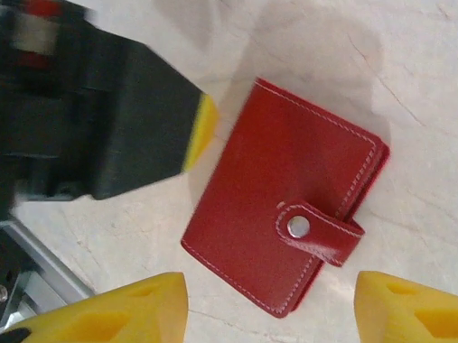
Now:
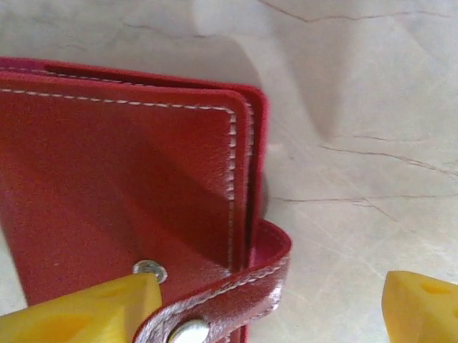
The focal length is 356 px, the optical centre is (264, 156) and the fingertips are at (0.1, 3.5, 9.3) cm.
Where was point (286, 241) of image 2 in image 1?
[363, 230]
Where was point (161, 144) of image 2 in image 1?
[328, 146]
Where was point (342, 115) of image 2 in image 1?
[424, 177]
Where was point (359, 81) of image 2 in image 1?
[439, 163]
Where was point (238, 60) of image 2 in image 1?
[384, 129]
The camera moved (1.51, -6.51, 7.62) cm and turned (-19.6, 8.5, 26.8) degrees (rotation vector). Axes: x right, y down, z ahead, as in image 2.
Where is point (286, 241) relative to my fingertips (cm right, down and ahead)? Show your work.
Match in image 1: (363, 230)
Lens distortion: small
Corrected for the turn = (363, 230) rotated by (19.6, -8.5, -26.8) degrees = (304, 71)
Disparity in y = 71 - 241 = -170 px
Pixels from centre = 71 - 156 = -85 px
Depth = (focal length · move down - pixels from centre · move ahead) / disparity = (356 · (-6.51) - (-85) · 7.62) / (-170) = (-2317.56 - (-647.7)) / (-170) = -1669.86 / (-170) = 9.8 cm
Right of the camera = (x - centre x) · depth / focal length = (286 - 264) · 9.8 / 356 = 0.6 cm
Down from the camera = (y - centre y) · depth / focal length = (241 - 156) · 9.8 / 356 = 2.3 cm
Offset = (right, down, depth) - fingertips = (0.6, 2.3, 9.8) - (0.1, 3.5, 9.3) = (0.5, -1.2, 0.5) cm
Between the fingers? maybe
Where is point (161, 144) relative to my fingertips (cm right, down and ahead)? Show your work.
Match in image 1: (328, 146)
Lens distortion: small
Corrected for the turn = (328, 146) rotated by (19.6, -8.5, -26.8) degrees = (237, 5)
Disparity in y = 5 - 144 = -139 px
Pixels from centre = 5 - 156 = -151 px
Depth = (focal length · move down - pixels from centre · move ahead) / disparity = (356 · (-6.51) - (-151) · 7.62) / (-139) = (-2317.56 - (-1150.62)) / (-139) = -1166.94 / (-139) = 8.4 cm
Right of the camera = (x - centre x) · depth / focal length = (161 - 264) · 8.4 / 356 = -2.4 cm
Down from the camera = (y - centre y) · depth / focal length = (144 - 156) · 8.4 / 356 = -0.3 cm
Offset = (right, down, depth) - fingertips = (-2.4, -0.3, 8.4) - (0.1, 3.5, 9.3) = (-2.5, -3.8, -0.9) cm
Between the fingers? no
